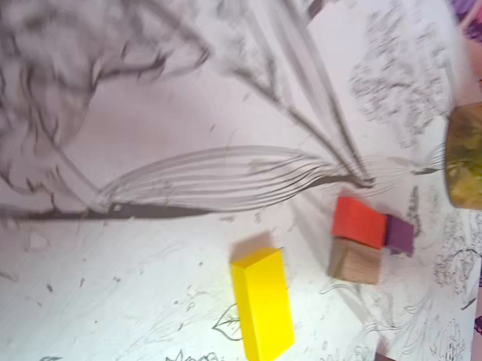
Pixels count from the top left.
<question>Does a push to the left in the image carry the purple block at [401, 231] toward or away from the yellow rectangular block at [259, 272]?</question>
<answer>toward</answer>
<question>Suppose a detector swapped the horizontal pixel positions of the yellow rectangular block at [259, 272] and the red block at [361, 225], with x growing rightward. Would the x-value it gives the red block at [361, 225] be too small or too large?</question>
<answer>too small</answer>
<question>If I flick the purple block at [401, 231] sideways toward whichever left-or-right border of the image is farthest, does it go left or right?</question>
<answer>left</answer>
